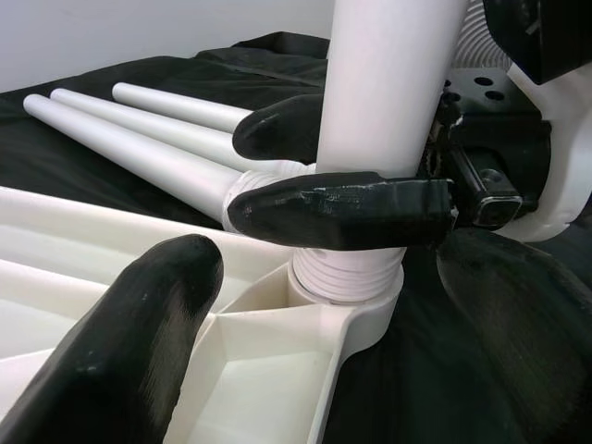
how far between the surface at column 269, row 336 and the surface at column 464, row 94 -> distance from the surface at column 269, row 336 to the surface at column 464, row 94 is roughly 0.117 m
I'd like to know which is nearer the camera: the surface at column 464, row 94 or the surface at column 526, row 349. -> The nearer to the camera, of the surface at column 464, row 94 and the surface at column 526, row 349, is the surface at column 526, row 349.
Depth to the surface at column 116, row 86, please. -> Along the camera's viewing axis, the surface at column 116, row 86 is 0.448 m out.
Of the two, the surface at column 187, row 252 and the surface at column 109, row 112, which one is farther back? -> Checking the surface at column 187, row 252 against the surface at column 109, row 112, the farther from the camera turns out to be the surface at column 109, row 112.
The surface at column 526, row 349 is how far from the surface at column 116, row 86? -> The estimated distance from the surface at column 526, row 349 to the surface at column 116, row 86 is 0.497 m.
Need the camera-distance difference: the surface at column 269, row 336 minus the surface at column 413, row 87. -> The camera's distance to the surface at column 269, row 336 is greater than its distance to the surface at column 413, row 87 by 0.056 m.
